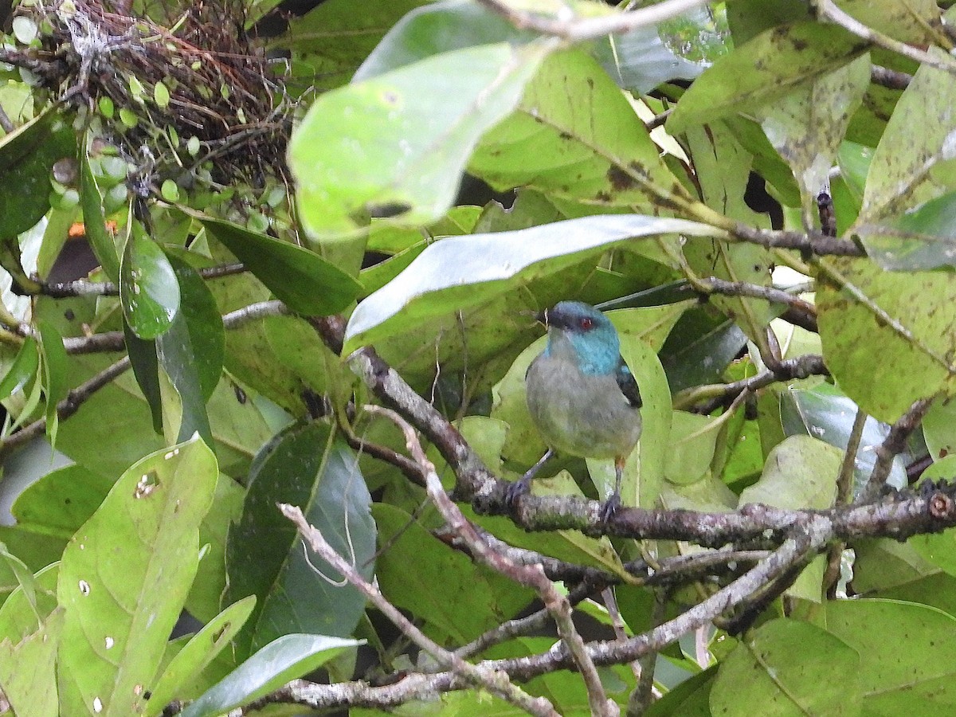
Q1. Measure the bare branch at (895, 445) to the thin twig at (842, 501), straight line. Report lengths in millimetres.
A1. 33

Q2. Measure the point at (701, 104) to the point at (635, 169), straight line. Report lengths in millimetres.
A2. 33

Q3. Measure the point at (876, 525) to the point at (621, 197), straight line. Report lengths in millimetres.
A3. 144

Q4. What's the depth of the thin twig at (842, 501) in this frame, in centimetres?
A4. 52.8

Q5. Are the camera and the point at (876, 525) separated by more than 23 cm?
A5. Yep

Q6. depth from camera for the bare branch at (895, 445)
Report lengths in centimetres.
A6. 51.0

